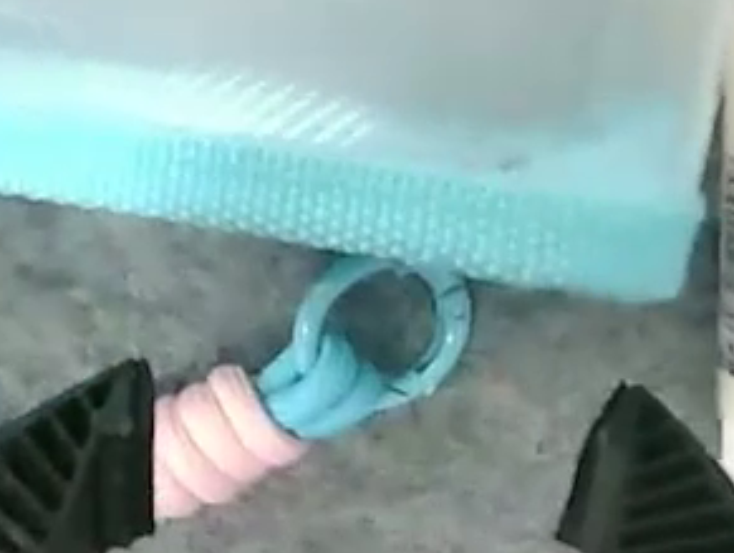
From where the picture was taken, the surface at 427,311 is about 5.9 inches away.
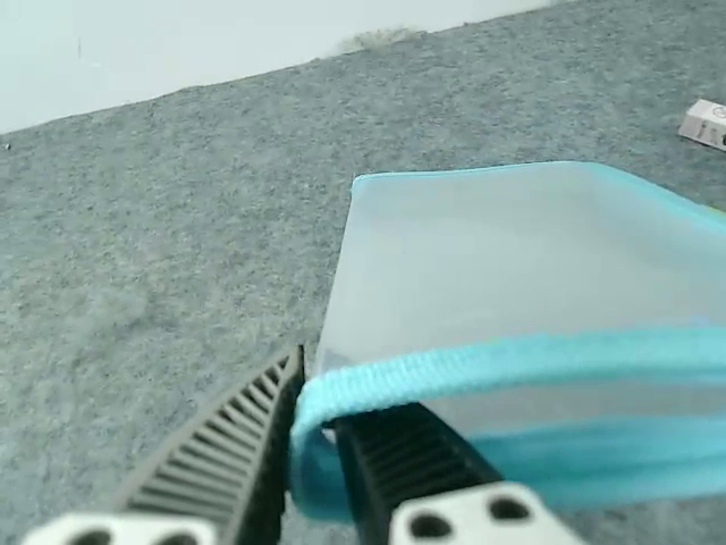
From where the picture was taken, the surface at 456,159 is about 13.1 inches away.
